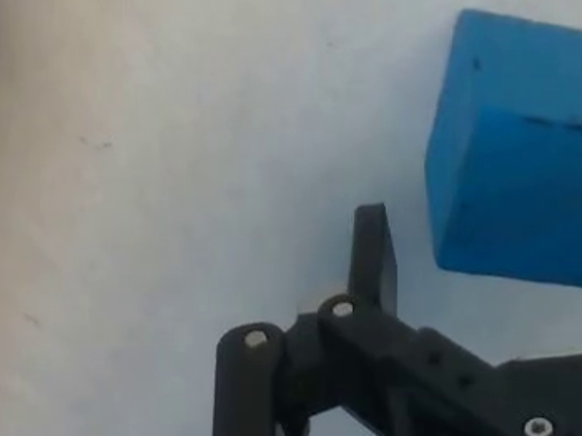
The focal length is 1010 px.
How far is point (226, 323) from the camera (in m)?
0.337
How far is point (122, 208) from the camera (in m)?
0.304
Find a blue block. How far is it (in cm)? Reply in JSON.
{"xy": [551, 143], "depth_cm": 23.9}
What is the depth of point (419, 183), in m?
0.305
